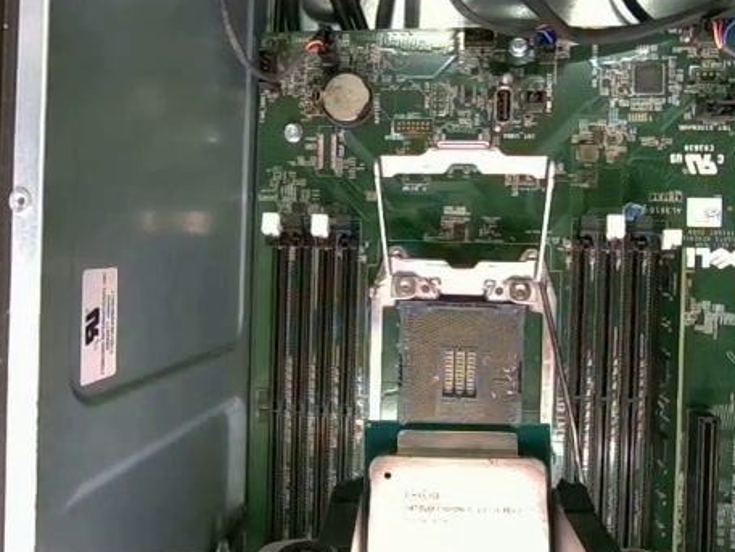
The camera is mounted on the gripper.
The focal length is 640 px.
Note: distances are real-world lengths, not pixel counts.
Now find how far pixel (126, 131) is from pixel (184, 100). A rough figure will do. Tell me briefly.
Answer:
Roughly 4 centimetres.
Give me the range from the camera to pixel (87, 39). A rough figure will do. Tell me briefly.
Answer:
16 centimetres.
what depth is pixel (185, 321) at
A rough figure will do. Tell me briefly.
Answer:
About 22 centimetres.
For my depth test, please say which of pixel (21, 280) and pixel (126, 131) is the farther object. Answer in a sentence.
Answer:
That's pixel (126, 131).
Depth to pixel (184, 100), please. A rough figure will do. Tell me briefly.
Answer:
Somewhere near 21 centimetres.
